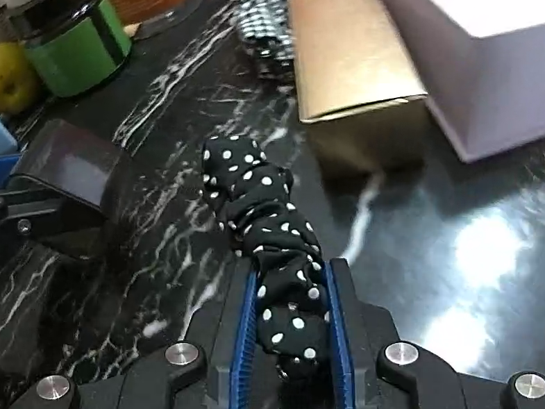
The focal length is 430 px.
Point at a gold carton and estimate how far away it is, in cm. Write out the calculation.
Location: (356, 73)
Endpoints: (295, 89), (414, 67)
Apparent size = sqrt((414 - 295)^2 + (89 - 67)^2) = 121 px
Physical size: about 4.6 cm
Depth = focal length * physical size / apparent size = 430 * 4.6 / 121 = 16.3 cm
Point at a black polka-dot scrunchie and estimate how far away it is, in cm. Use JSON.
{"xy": [273, 226], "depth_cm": 12.5}
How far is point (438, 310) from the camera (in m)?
0.130
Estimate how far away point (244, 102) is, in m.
0.225
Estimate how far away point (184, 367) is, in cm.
7.4
